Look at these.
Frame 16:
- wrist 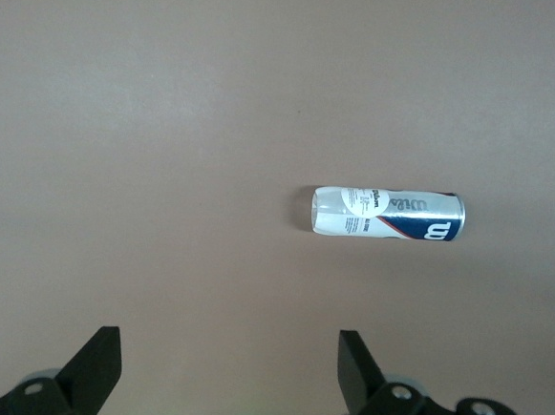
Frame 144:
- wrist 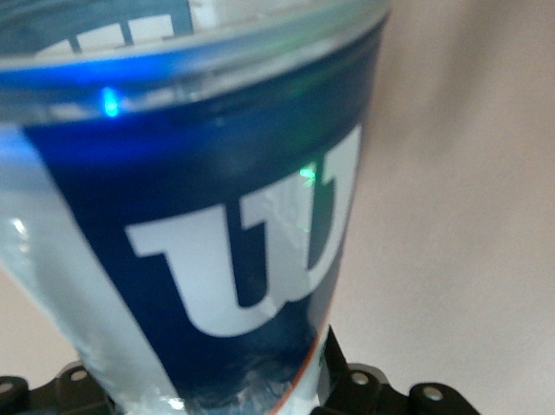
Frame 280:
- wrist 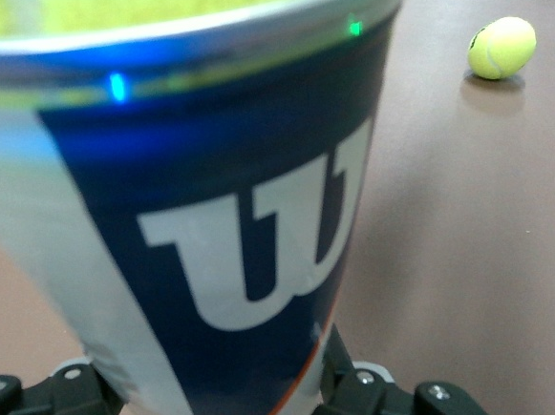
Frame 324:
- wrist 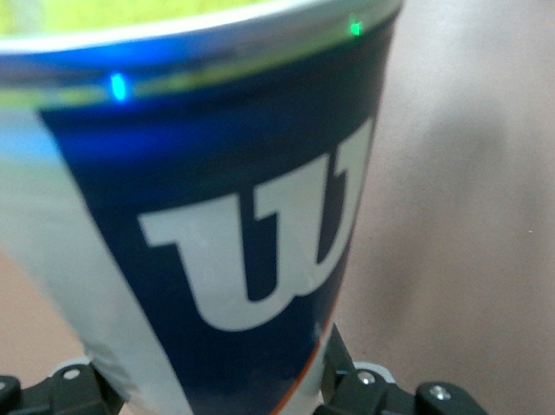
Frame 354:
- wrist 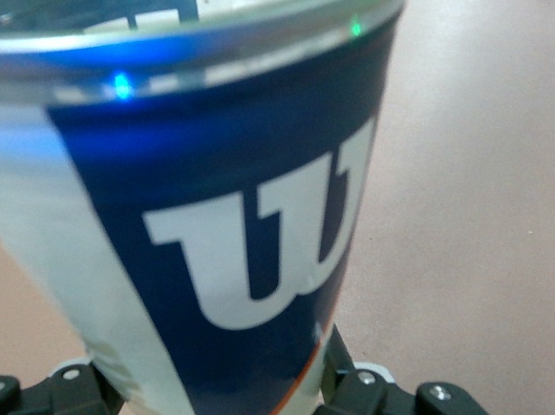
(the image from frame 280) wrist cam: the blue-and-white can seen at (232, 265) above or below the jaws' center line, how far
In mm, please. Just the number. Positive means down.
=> -61
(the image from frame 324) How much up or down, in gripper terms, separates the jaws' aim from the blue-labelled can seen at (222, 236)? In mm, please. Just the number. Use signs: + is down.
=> -67
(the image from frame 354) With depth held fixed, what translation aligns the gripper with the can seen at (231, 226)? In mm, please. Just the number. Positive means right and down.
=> 7, -69
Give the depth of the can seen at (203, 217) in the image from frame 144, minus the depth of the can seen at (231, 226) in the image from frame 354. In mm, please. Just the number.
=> 57
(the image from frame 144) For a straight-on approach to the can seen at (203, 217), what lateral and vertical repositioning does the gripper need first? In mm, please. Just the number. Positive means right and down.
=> -5, -65
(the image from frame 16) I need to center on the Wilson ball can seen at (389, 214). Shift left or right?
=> right
